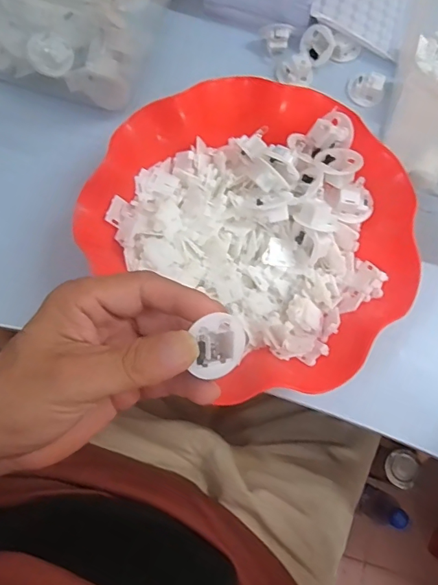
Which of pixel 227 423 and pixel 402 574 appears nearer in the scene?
pixel 227 423

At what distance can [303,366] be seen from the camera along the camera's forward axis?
0.311 m

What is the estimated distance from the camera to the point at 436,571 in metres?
0.923

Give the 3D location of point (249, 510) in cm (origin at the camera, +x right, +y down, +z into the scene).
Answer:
(2.6, 19.1, 41.3)

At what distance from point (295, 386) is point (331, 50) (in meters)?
0.302

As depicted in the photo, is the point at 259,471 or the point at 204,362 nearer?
the point at 204,362

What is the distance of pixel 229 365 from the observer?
23.2 cm

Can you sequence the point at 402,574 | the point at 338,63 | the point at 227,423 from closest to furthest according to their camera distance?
1. the point at 338,63
2. the point at 227,423
3. the point at 402,574

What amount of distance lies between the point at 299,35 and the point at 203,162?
174 millimetres

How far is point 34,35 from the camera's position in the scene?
1.158 feet

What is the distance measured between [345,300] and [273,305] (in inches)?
2.00

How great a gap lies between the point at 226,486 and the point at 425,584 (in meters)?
0.756

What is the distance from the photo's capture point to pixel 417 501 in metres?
0.984

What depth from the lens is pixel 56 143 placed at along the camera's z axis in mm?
532

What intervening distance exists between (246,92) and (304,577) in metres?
0.408

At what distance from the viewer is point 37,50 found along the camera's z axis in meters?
0.358

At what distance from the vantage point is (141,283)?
23.0 centimetres

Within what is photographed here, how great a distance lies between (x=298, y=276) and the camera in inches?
13.36

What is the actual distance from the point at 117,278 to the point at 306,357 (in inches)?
5.70

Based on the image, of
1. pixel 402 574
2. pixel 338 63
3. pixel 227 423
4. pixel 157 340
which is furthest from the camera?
pixel 402 574

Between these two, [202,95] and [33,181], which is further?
[33,181]

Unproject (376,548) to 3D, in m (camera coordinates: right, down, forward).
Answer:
(0.332, 0.538, 0.989)

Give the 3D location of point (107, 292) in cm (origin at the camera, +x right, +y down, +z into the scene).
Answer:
(-5.5, 0.0, 23.0)
